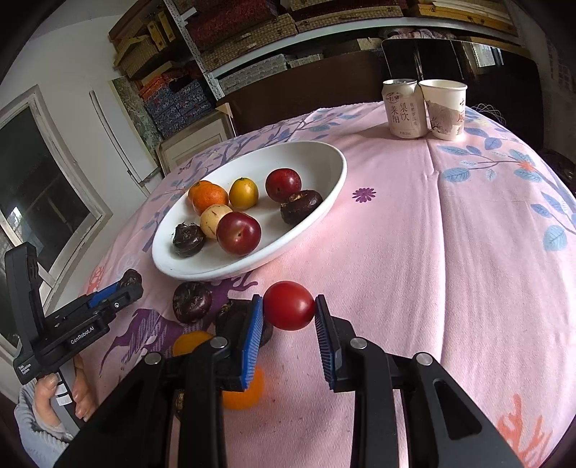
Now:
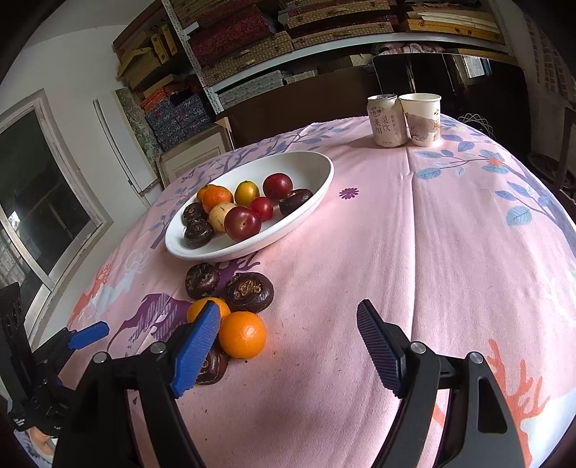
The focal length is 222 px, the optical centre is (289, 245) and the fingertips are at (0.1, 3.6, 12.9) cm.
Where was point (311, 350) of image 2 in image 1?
[316, 403]
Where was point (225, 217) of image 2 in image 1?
[218, 224]
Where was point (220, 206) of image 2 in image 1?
[212, 209]
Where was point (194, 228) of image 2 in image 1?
[182, 236]
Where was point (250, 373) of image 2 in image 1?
[246, 420]
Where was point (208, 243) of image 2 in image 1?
[199, 252]
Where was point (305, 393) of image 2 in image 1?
[308, 451]
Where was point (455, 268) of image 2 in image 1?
[490, 306]
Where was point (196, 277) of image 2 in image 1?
[184, 299]
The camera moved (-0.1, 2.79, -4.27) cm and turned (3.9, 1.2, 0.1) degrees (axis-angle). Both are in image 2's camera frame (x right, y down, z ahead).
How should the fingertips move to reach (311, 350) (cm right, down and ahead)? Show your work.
Match in image 1: (316, 403)
Lens distortion: too large to triangulate
Estimated depth ~ 14.4 cm
Right of the camera ~ 1.5 cm
Down from the camera ~ 7.5 cm
Offset = (right, down, depth) - fingertips = (1.5, 7.5, 14.4) - (0.1, 3.6, 12.9) = (1.4, 3.9, 1.5) cm
Between the fingers? no
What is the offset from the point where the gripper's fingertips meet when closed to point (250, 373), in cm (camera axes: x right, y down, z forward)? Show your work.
Match in image 1: (246, 420)
Lens distortion: too large to triangulate
Estimated depth ~ 14.5 cm
Right of the camera ~ -2.9 cm
Down from the camera ~ 9.6 cm
Offset = (right, down, depth) - fingertips = (-2.9, 9.6, 14.5) - (0.1, 3.6, 12.9) = (-3.0, 6.0, 1.6) cm
Between the fingers? no
